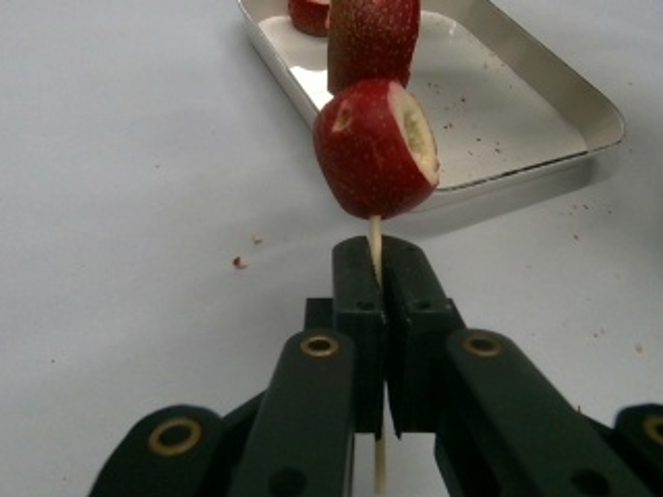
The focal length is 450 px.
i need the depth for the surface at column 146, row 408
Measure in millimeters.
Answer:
108mm
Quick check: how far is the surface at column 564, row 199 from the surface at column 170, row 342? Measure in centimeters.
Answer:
16.8cm
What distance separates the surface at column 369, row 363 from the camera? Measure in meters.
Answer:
0.077m
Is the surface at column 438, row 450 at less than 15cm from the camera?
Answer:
yes
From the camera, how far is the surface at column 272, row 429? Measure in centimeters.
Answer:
5.3cm
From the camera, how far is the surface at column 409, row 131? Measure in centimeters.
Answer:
9.2cm
